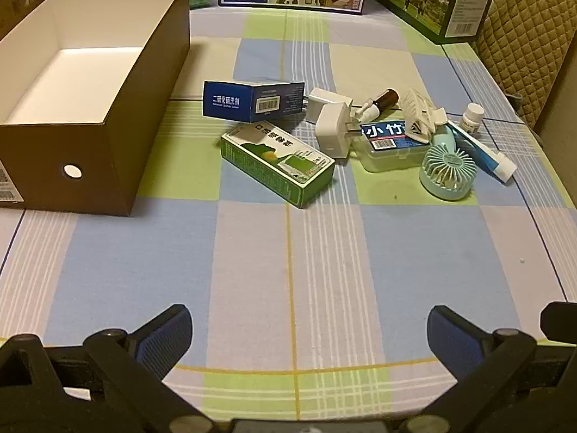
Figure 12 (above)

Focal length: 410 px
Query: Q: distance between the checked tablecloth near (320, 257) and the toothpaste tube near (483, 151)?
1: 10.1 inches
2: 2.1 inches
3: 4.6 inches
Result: 1
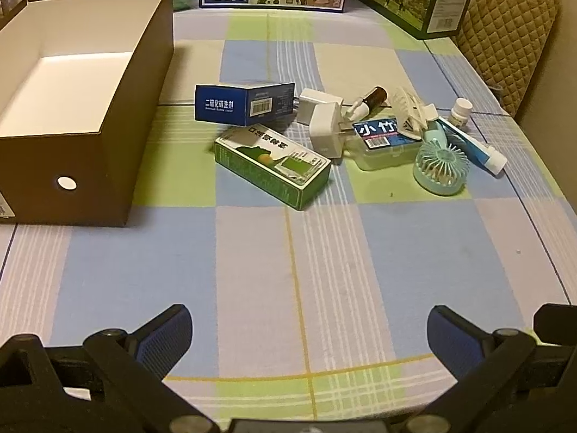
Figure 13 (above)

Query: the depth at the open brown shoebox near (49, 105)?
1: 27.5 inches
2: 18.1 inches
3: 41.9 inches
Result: 2
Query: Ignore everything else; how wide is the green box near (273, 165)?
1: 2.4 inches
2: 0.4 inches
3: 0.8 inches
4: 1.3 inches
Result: 1
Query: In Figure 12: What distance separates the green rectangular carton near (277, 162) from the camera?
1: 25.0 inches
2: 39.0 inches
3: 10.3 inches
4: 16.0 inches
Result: 4
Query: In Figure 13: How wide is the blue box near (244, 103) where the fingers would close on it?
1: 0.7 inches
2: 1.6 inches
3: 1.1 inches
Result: 2
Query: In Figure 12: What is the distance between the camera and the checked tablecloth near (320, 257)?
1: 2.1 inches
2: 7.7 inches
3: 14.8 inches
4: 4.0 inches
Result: 3
